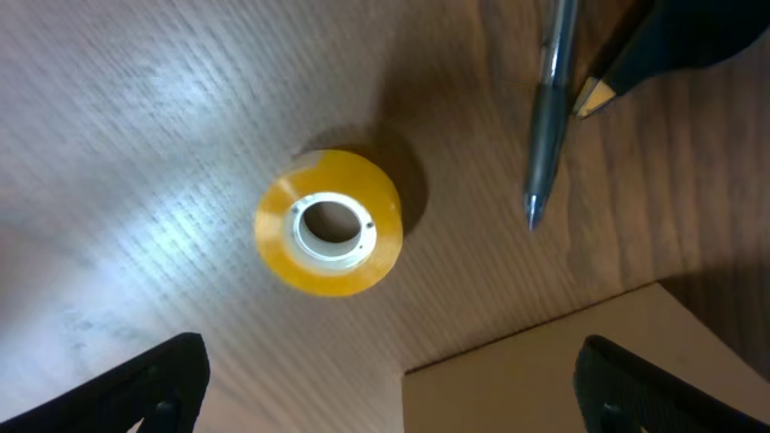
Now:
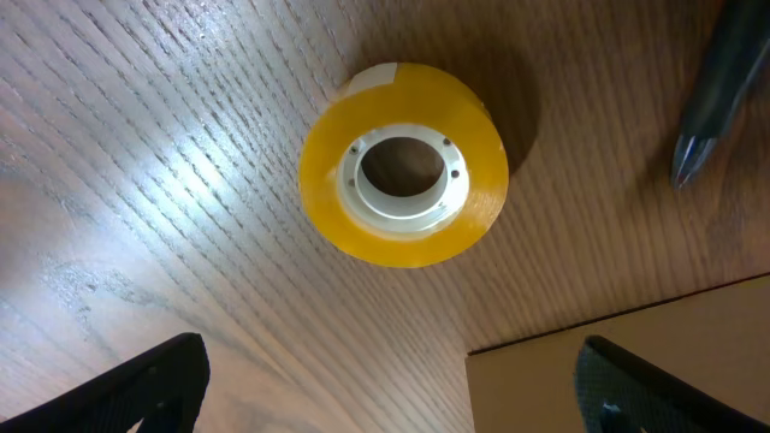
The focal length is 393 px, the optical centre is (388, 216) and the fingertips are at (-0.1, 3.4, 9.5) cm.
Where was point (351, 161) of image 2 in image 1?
[293, 218]
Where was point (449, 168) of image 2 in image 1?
[363, 222]
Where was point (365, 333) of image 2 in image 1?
[316, 359]
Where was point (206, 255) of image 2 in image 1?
[186, 294]
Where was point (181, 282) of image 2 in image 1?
[164, 317]
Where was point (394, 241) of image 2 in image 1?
[328, 276]
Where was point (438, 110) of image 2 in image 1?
[351, 183]
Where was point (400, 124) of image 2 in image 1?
[325, 192]
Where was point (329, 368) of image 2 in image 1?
[288, 392]
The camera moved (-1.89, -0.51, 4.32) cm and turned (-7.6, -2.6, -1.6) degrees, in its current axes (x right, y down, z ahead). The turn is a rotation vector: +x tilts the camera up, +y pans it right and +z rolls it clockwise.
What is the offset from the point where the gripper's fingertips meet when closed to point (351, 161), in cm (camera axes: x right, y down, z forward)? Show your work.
Match in image 1: (293, 218)
Lens distortion: small
With the camera's turn undone = (293, 218) rotated by (7.6, 2.6, 1.6) degrees = (312, 163)
Shift in x = 312 − 351 = -39 px
Pixels from centre = 312 − 388 = -76 px
Depth = (focal length × move right − pixels from centre × move ahead) / shift = (393 × (-1.89) − (-76) × 4.32) / (-39) = (-742.77 − (-328.32)) / (-39) = -414.45 / (-39) = 10.6 cm
Right of the camera = (x − centre x) × depth / focal length = (351 − 388) × 10.6 / 393 = -1.0 cm
Down from the camera = (y − centre y) × depth / focal length = (161 − 216) × 10.6 / 393 = -1.5 cm
From the fingertips = (right, down, depth) − fingertips = (-1.0, -1.5, 10.6) − (-0.1, 3.4, 9.5) = (-0.9, -4.9, 1.1) cm
If I closed now, would that point be between the fingertips? no
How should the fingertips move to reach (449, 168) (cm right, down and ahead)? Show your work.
Match in image 1: (363, 222)
Lens distortion: small
With the camera's turn undone = (363, 222) rotated by (7.6, 2.6, 1.6) degrees = (381, 169)
Shift in x = 381 − 449 = -68 px
Pixels from centre = 381 − 388 = -7 px
Depth = (focal length × move right − pixels from centre × move ahead) / shift = (393 × (-1.89) − (-7) × 4.32) / (-68) = (-742.77 − (-30.24)) / (-68) = -712.53 / (-68) = 10.5 cm
Right of the camera = (x − centre x) × depth / focal length = (449 − 388) × 10.5 / 393 = 1.6 cm
Down from the camera = (y − centre y) × depth / focal length = (168 − 216) × 10.5 / 393 = -1.3 cm
From the fingertips = (right, down, depth) − fingertips = (1.6, -1.3, 10.5) − (-0.1, 3.4, 9.5) = (1.7, -4.7, 1.0) cm
If I closed now, would that point be between the fingertips? no
